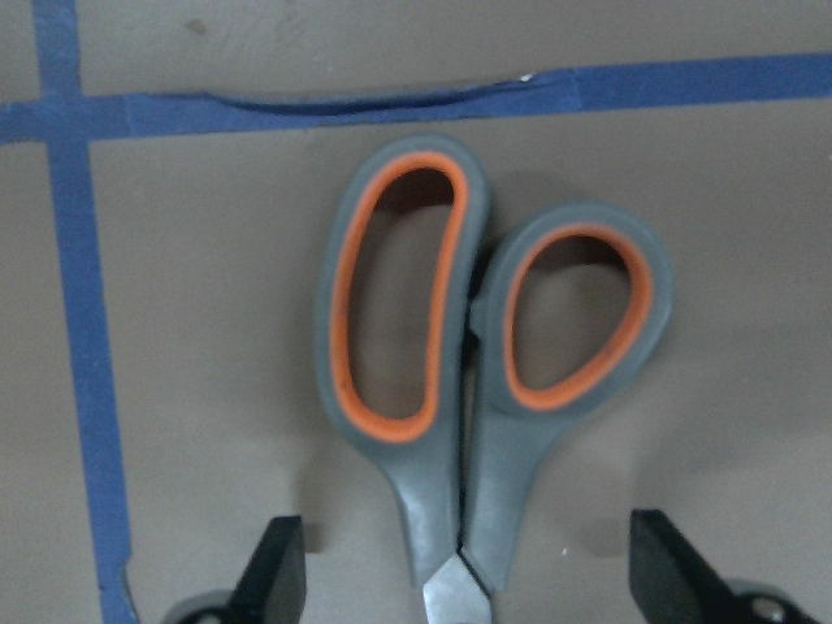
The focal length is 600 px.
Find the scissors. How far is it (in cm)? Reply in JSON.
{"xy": [460, 536], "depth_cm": 14.4}
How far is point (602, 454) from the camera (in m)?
0.149
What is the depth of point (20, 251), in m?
0.144
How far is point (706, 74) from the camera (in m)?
0.138
